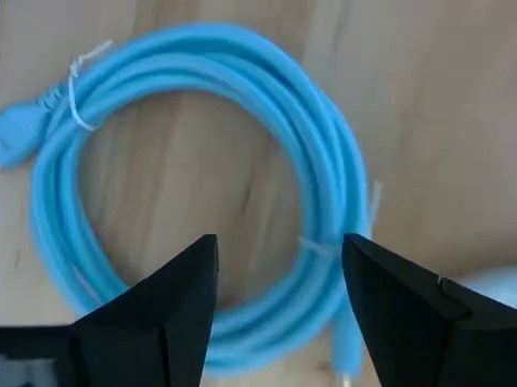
Operator: Where's the blue coil at <203, 163> relative to the claw, left or right?
Robot: left
Operator: As the gripper's camera sees it, which way, up or down, to aim at the blue coil at <203, 163>?
Robot: up
Operator: Find the distance between the blue coil at <203, 163> and the camera.
Robot: 0.146 m
